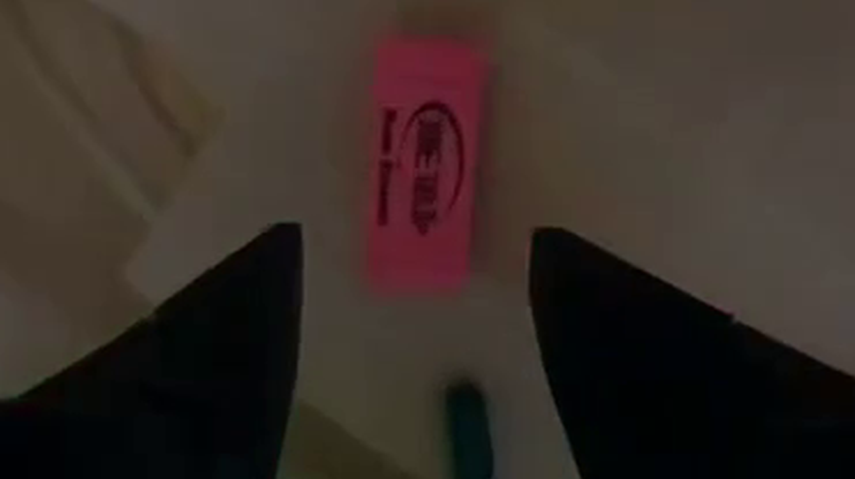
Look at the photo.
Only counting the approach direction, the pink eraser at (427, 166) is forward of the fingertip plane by 3.7 centimetres.
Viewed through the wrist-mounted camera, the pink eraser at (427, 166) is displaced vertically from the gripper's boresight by 0.1 centimetres up.
